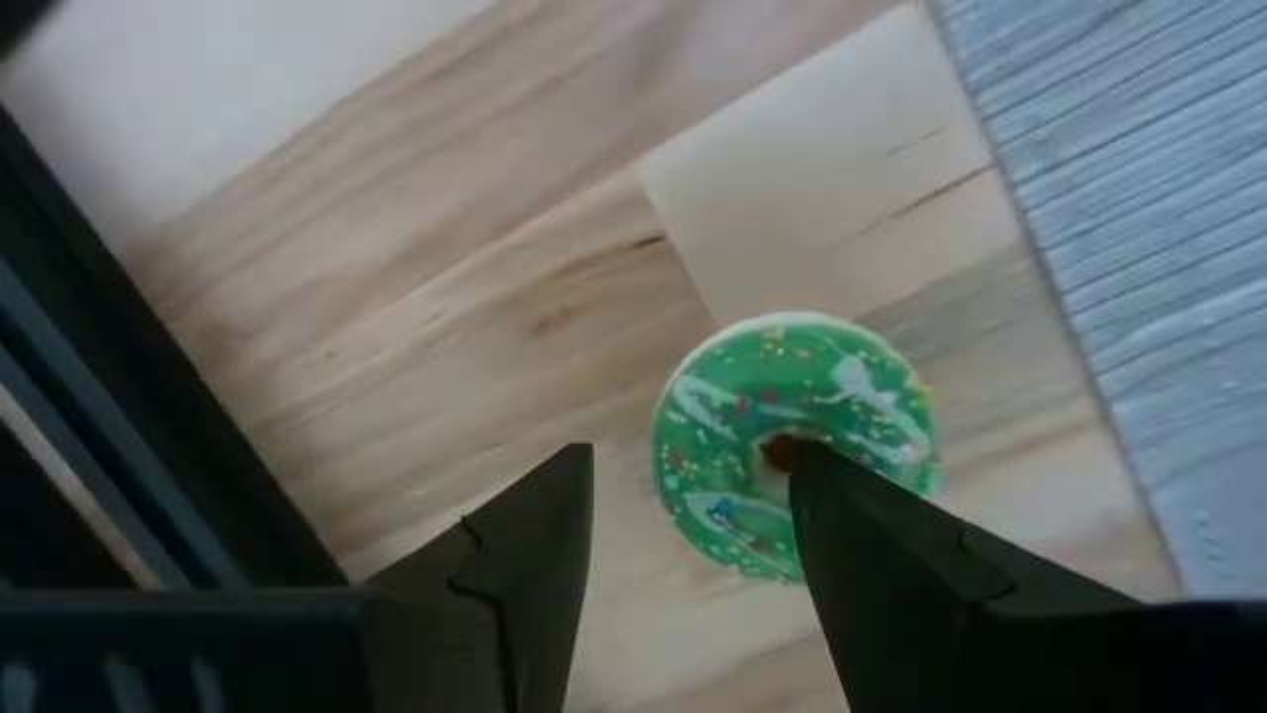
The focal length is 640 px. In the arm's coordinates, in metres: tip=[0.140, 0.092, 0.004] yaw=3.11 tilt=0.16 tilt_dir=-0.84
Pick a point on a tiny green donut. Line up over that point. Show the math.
Tiny green donut: at (792, 446)
Spot straight below the gripper: (698, 466)
Error right in the image ≈ 0.016 m
Error up in the image ≈ 0.007 m
Image right, in the arm's axes = (cos(yaw), sin(yaw)) = (cos(3.11), sin(3.11)) = (-1.000, 0.032)
Image up, in the arm's axes = (-sin(yaw), cos(yaw)) = (-0.032, -1.000)
Move = error right × image right + error up × image up = 0.016 × (-1.000, 0.032) + 0.007 × (-0.032, -1.000) = (-0.016, -0.006) m
New position = tip + move = (0.140, 0.092) + (-0.016, -0.006) = (0.124, 0.086) m
Length of the move = √((-0.016)² + (-0.006)²) = 0.017 m
Lined up to begin with (within 0.02 m)? 0.017 < 0.02, so yes
